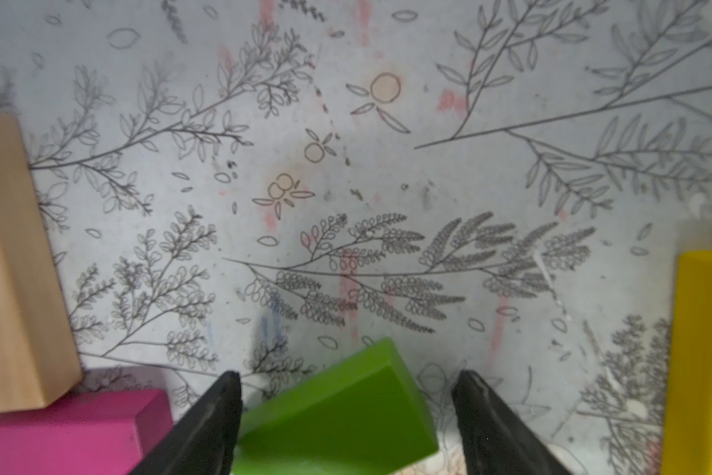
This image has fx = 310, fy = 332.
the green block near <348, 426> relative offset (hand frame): Left by 0.1cm; down by 0.2cm; back by 0.9cm
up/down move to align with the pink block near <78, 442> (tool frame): Down by 1.6cm
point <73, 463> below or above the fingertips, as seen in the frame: Below
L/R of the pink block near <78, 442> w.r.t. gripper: Left
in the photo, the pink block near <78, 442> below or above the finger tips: Below
